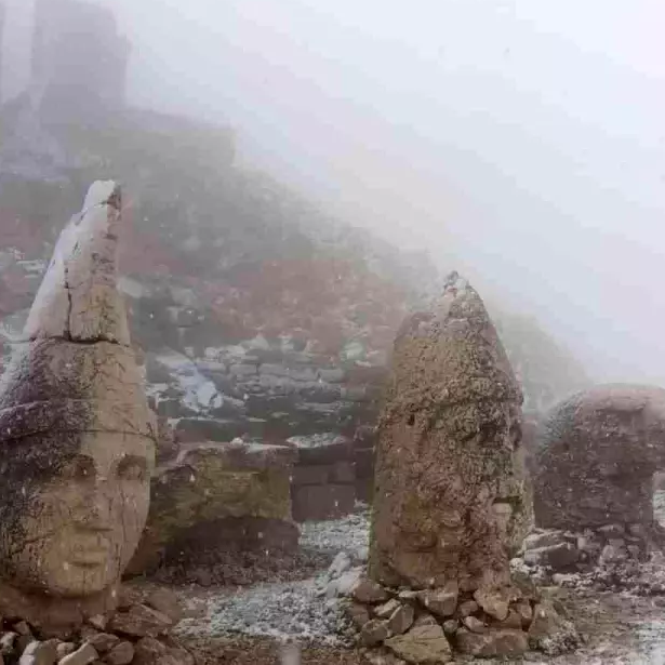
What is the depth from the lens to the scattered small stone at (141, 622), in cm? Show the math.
Opposite edges: (113, 614), (170, 629)
Real size parallel to the image plane ≈ 26.4 cm
Size in the image = sqrt((170 - 113)^2 + (629 - 614)^2) = 59 px
Focal length ≈ 780 px
Depth = focal length * real size / size in the image = 780 * 26.4 / 59 = 349.0 cm
